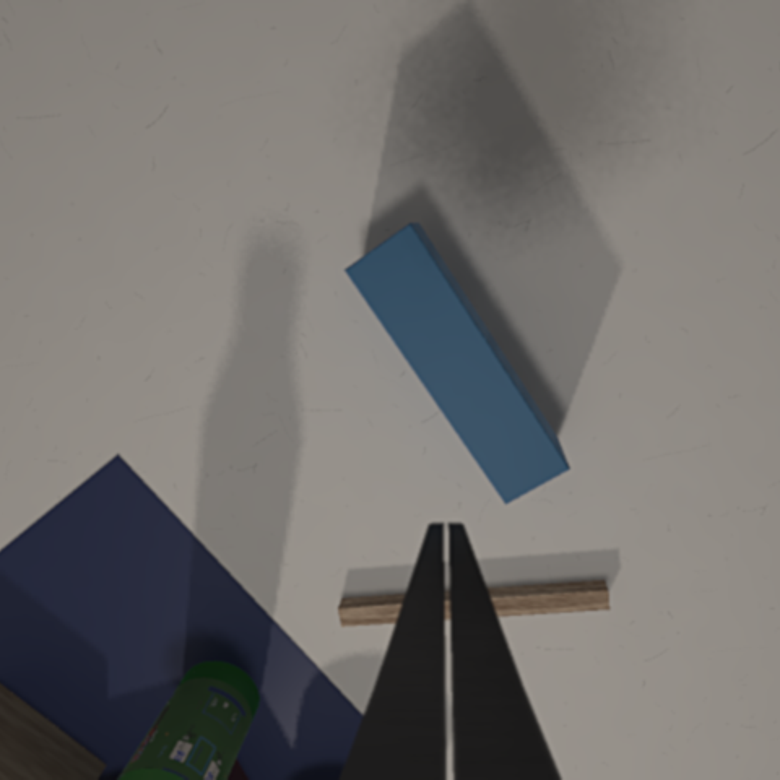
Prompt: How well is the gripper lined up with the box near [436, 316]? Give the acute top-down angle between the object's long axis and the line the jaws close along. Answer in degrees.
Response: 57°

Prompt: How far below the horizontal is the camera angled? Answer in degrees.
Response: 72°

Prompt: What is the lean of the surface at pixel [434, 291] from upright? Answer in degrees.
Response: 90°

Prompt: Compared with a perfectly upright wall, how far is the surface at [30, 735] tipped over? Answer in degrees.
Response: 0°

